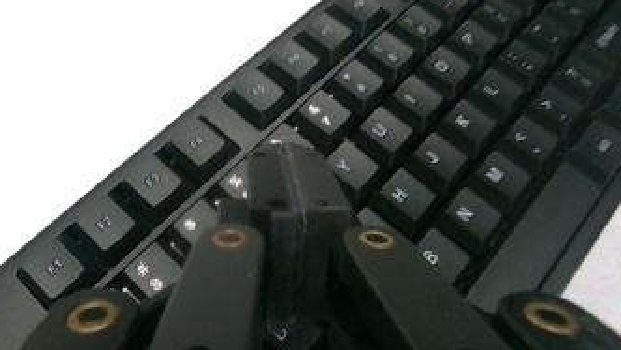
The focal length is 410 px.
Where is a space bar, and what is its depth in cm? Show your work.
Position in the image: (532, 249)
Endpoints: (514, 228), (557, 259)
Size in pixels = sqrt((557 - 514)**2 + (259 - 228)**2) = 53 px
Physical size ~ 1.5 cm
Distance = focal length * physical size / size in pixels = 410 * 1.5 / 53 = 11.6 cm
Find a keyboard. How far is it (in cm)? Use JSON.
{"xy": [462, 96], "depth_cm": 14.4}
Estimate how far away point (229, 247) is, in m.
0.076
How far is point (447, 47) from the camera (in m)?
0.150
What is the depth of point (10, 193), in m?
0.145
